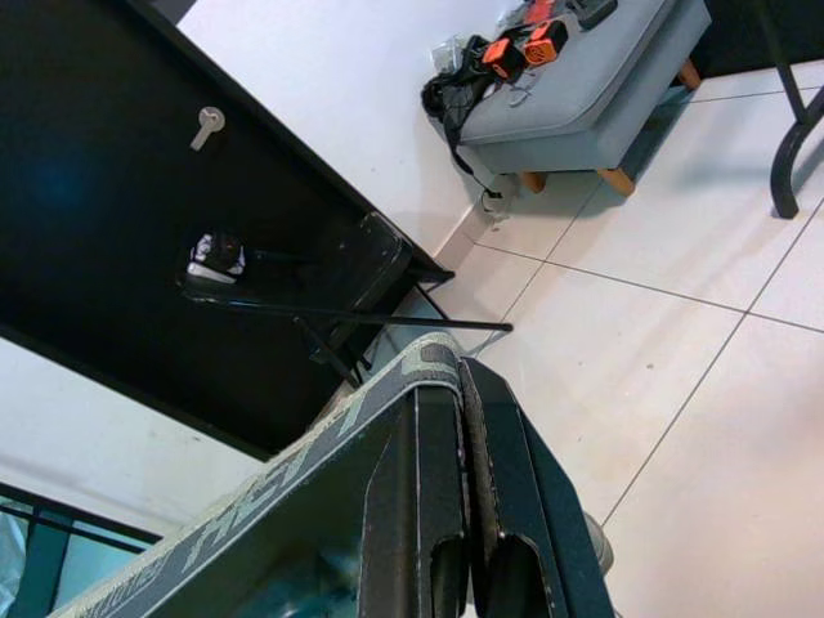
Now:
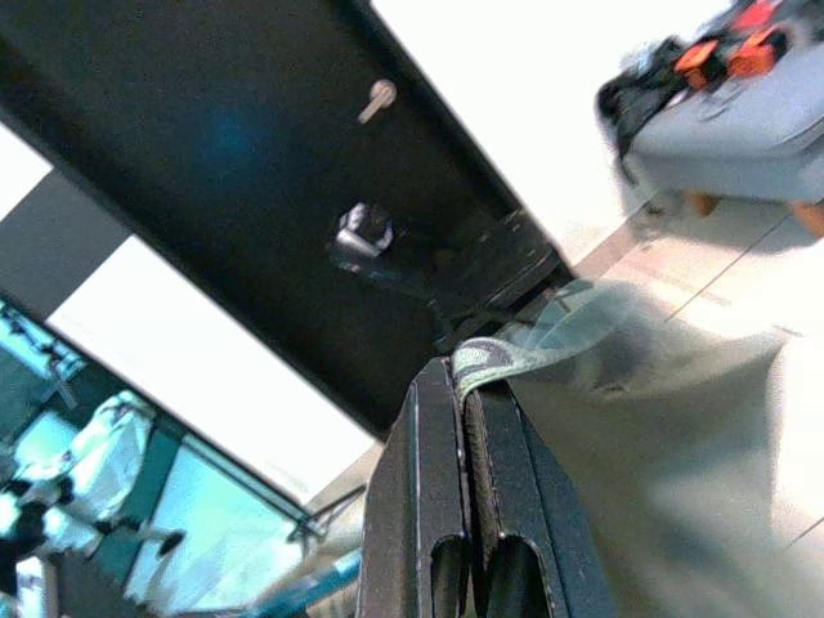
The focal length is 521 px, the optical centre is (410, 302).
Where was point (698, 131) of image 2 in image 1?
[511, 117]
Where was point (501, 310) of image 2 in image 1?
[365, 314]
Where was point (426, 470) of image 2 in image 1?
on the gripper
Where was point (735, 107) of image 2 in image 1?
[535, 92]
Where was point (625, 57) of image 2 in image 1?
[438, 58]
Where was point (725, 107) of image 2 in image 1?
[528, 93]
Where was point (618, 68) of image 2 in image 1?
[435, 69]
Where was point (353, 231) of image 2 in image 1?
[201, 263]
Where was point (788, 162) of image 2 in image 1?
[585, 135]
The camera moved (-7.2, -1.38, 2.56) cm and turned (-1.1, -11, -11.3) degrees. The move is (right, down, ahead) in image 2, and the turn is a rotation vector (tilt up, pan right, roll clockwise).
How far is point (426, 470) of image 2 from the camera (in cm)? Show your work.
In image 1: it moves with the camera, so can't triangulate
Depth by eye: about 7.5 cm
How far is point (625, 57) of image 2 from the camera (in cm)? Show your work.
In image 1: (438, 58)
Lens distortion: small
With the camera's turn undone = (438, 58) rotated by (1.1, 11, 11.3) degrees = (592, 57)
Disparity in x = 592 - 625 = -33 px
Pixels from centre = 592 - 410 = 182 px
Depth = (focal length * move right - pixels from centre * move ahead) / disparity = (521 * (-7.2) - 182 * 2.56) / (-33) = (-3751.2 - 465.92) / (-33) = -4217.12 / (-33) = 127.8 cm
